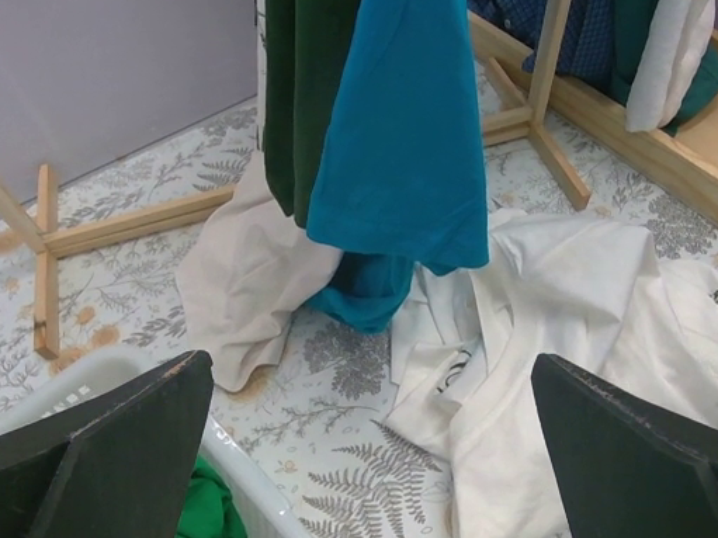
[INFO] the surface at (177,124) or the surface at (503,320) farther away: The surface at (177,124)
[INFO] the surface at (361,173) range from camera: 301 mm
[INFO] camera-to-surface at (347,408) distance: 502 mm
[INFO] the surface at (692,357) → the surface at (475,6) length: 565 mm
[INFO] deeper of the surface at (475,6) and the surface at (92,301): The surface at (475,6)
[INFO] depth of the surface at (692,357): 425 mm
